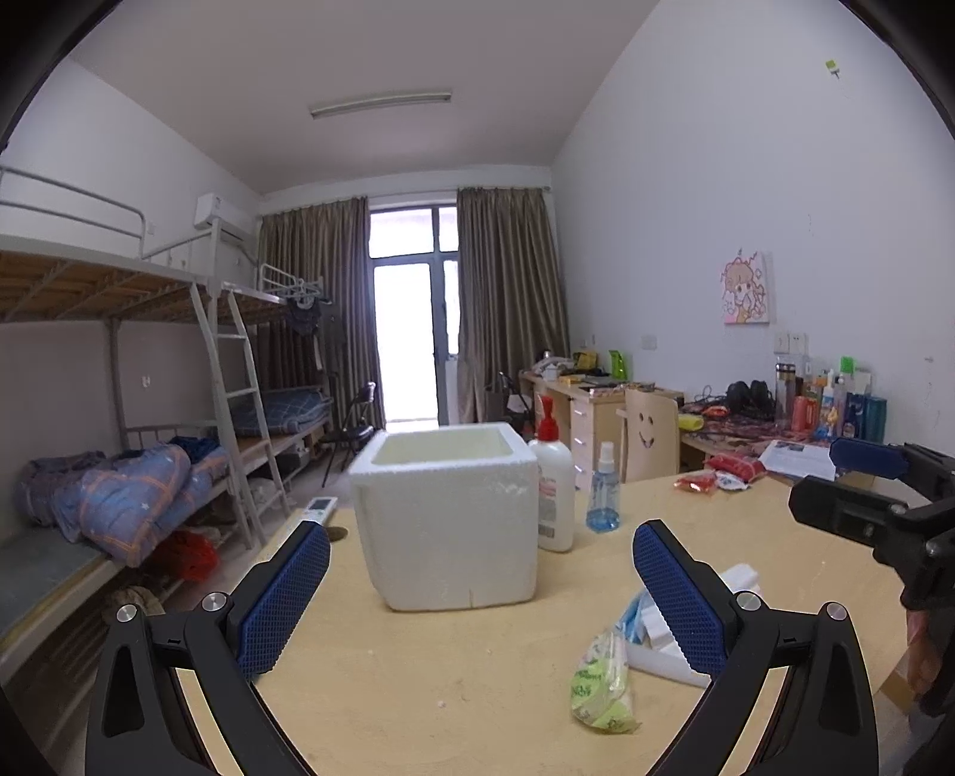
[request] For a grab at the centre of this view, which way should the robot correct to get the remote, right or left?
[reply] Left
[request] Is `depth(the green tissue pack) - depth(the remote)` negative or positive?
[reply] Negative
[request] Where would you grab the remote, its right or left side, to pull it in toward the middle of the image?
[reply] Right
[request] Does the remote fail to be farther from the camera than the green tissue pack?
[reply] No
